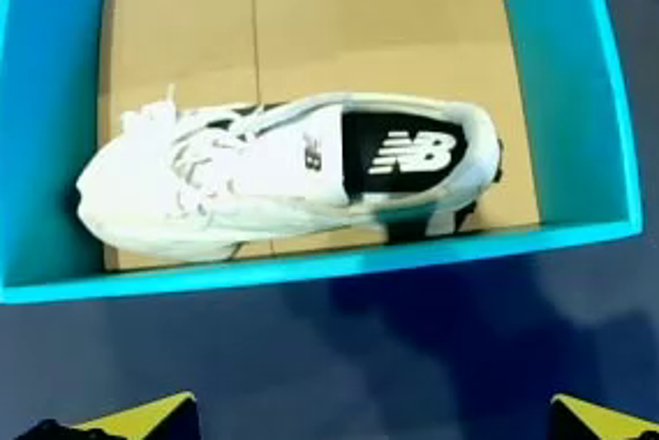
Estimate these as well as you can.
- If I push the white sneaker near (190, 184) from its left side, will it move toward the centre or away from the centre of the photo?
= toward the centre
- Which side border of the image, left or right, has more space between it and the white sneaker?
= right
